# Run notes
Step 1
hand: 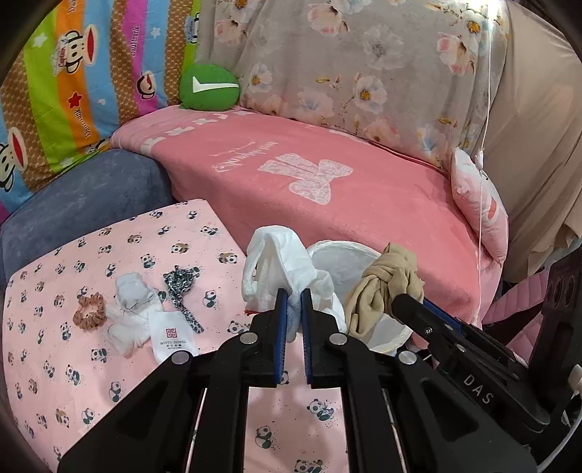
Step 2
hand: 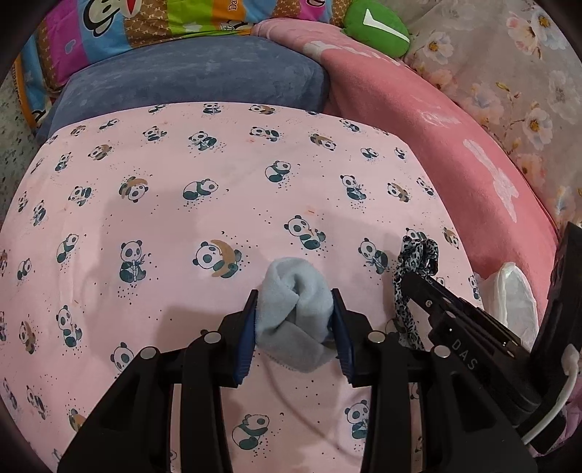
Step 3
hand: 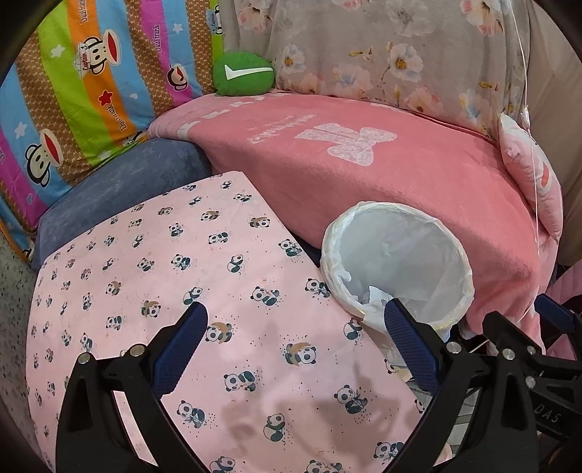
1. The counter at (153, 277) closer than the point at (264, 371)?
Nope
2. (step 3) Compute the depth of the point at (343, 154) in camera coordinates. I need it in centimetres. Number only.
45.5
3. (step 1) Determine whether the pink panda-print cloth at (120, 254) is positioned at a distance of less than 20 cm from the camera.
Nope
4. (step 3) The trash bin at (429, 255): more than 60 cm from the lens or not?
Nope
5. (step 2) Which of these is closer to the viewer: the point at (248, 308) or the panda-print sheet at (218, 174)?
point at (248, 308)
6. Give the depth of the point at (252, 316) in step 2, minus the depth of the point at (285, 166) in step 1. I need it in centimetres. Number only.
-50.9
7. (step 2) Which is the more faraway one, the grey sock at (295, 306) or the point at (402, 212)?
point at (402, 212)
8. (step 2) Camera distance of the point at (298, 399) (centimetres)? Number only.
12.7
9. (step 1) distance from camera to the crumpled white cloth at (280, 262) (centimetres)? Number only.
13.2
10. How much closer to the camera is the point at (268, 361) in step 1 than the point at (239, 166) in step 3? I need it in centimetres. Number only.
53.0
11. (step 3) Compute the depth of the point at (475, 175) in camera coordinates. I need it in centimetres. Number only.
42.7
